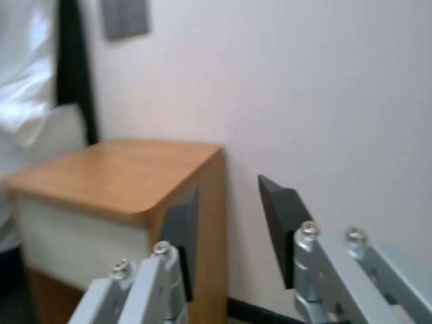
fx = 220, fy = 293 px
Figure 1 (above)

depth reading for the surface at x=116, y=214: 13in.
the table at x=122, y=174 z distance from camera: 17in.
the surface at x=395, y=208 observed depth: 19in.
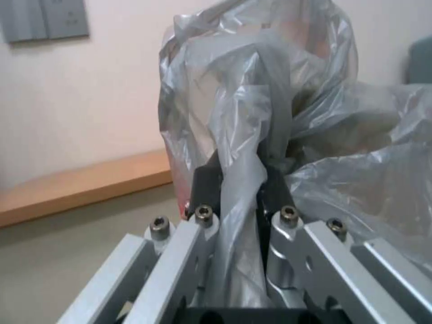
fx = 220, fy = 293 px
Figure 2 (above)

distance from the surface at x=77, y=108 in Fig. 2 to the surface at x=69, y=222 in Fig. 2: 15in.
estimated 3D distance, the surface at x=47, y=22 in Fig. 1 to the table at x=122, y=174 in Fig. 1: 19in.
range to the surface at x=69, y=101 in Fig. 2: 21in.
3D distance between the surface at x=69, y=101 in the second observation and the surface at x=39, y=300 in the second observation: 16in.
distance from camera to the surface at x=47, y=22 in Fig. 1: 25in.
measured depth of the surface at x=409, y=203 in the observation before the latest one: 19in.
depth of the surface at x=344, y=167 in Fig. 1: 20in.
